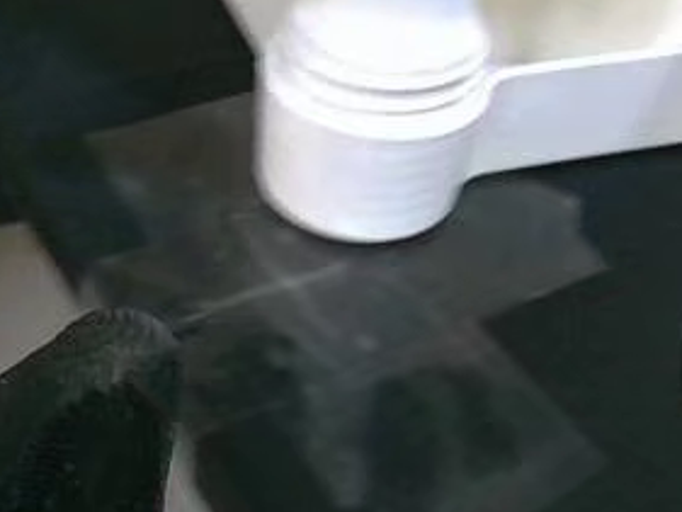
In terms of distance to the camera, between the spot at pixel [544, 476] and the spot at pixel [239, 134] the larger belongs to the spot at pixel [239, 134].
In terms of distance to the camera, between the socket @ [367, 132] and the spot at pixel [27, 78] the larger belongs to the spot at pixel [27, 78].
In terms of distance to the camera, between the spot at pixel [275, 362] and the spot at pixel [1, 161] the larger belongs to the spot at pixel [1, 161].
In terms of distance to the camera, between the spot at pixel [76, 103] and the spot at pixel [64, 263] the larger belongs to the spot at pixel [76, 103].
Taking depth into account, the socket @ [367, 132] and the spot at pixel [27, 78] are 11.1 centimeters apart.
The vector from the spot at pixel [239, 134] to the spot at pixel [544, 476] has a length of 12.5 centimeters.
